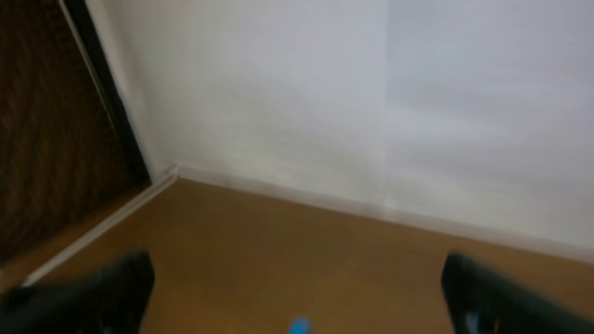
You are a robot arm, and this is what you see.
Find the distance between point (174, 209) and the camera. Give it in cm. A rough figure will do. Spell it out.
eighty-nine centimetres

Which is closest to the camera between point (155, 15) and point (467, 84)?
point (467, 84)

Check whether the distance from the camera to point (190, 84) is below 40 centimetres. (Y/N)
N

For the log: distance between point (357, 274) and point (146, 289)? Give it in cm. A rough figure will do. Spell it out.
fifty-four centimetres

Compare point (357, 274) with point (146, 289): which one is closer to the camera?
point (146, 289)

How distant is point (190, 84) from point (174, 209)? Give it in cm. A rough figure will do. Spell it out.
thirty-seven centimetres

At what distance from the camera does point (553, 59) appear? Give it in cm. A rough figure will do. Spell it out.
forty-five centimetres

